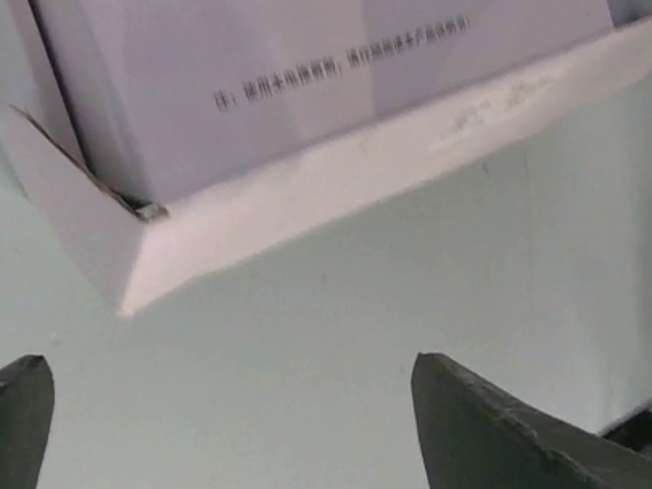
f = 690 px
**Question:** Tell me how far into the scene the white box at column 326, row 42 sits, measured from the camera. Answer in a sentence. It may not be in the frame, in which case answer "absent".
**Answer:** Its depth is about 18.4 centimetres.

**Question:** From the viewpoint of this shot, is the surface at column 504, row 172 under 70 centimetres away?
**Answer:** yes

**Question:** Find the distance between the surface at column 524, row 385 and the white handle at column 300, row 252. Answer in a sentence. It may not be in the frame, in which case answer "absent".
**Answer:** absent

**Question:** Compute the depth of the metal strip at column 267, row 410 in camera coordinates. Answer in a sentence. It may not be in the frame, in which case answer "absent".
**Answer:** absent

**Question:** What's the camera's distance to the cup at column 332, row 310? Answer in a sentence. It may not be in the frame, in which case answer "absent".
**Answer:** absent

